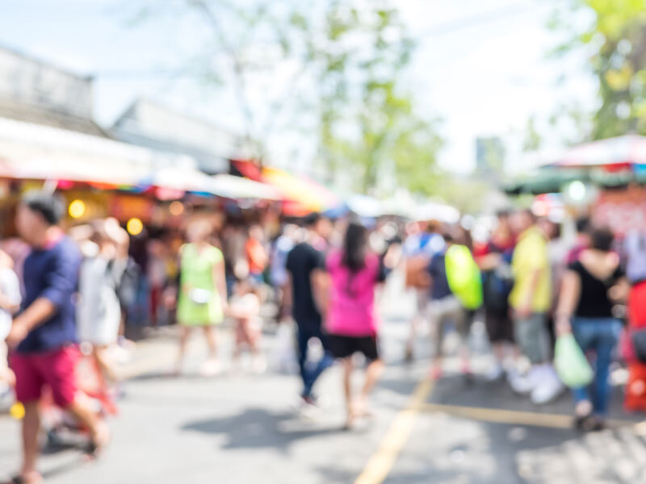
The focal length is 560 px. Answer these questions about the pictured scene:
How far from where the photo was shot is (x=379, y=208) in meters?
26.7

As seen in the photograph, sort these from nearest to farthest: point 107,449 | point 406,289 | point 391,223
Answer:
1. point 107,449
2. point 406,289
3. point 391,223

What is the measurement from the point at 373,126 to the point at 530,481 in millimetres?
27926

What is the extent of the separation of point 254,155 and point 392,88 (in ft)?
16.0

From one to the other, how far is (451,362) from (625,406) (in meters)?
2.54

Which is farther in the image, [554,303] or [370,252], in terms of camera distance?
[554,303]

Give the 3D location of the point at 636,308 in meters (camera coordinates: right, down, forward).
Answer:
(2.72, 0.58, 4.84)

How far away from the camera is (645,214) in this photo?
840 cm

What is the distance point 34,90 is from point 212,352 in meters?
12.0

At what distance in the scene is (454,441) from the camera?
15.6 feet

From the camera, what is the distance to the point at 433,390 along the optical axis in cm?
636

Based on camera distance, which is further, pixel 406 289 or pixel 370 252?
pixel 406 289

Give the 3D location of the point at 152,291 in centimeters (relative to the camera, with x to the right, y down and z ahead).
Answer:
(-323, 94, 1057)

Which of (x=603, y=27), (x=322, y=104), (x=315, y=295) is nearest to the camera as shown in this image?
(x=315, y=295)

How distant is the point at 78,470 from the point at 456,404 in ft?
11.9

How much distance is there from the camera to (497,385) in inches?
257

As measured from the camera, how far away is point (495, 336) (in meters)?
6.72

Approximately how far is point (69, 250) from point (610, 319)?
14.4 feet

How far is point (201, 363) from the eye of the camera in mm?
7547

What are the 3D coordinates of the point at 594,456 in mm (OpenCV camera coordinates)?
(2118, 1677, 4355)

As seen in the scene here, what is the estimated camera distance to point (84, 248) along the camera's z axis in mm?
5105

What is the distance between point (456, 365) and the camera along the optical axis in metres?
7.55

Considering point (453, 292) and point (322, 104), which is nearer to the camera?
point (453, 292)
